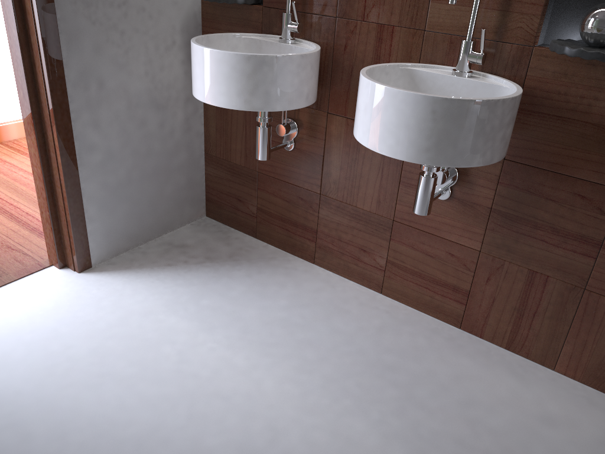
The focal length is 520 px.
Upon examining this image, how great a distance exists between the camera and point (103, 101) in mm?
1839

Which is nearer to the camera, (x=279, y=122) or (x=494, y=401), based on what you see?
(x=494, y=401)

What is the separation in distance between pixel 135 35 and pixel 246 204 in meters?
0.80

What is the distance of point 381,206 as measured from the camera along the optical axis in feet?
6.11

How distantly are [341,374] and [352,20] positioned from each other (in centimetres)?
112

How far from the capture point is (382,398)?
1.53m

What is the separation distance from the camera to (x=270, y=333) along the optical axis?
5.76 ft

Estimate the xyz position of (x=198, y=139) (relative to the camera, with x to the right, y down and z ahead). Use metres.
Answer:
(-0.45, -0.38, 2.27)

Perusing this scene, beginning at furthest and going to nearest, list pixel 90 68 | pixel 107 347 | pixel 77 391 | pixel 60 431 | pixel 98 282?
1. pixel 98 282
2. pixel 90 68
3. pixel 107 347
4. pixel 77 391
5. pixel 60 431

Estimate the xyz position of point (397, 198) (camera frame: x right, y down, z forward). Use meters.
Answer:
(0.33, -0.10, 1.82)

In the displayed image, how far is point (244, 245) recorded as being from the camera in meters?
2.26

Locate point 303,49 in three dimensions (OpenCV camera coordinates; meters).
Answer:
(0.00, -0.59, 1.74)

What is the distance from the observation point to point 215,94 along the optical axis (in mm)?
1587

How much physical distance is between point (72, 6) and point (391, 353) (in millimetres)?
1496

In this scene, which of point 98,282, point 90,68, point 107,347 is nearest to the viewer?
point 107,347

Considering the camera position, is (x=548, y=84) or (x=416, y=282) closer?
(x=548, y=84)

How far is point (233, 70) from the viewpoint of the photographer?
1.53 m

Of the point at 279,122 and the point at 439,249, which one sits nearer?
the point at 439,249

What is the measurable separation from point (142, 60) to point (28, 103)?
0.42 m

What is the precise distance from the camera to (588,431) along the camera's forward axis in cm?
147

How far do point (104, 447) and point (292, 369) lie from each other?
0.56 meters

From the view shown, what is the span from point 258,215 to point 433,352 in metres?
0.94

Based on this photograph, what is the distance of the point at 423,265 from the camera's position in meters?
1.84
